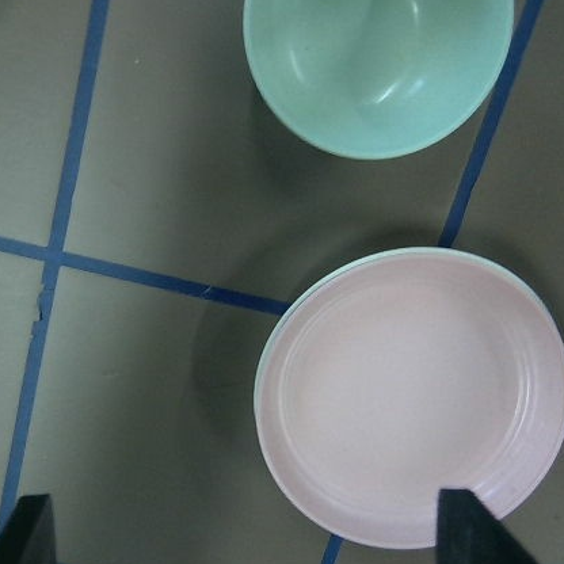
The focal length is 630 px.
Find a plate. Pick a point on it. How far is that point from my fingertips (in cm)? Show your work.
Where the fingertips would meet: at (240, 505), depth ≈ 16.0 cm
Plate: at (412, 378), depth ≈ 42.4 cm
Forward = object depth - fingertip depth = 42.4 - 16.0 = 26.4 cm
Right of the fingertips ≈ 13.6 cm
Down from the fingertips ≈ 0.9 cm
Distance = sqrt(forward^2 + right^2 + down^2) = sqrt(26.4^2 + 13.6^2 + 0.9^2) = 29.7 cm
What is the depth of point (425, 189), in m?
0.394
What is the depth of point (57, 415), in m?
0.437
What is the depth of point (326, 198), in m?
0.396
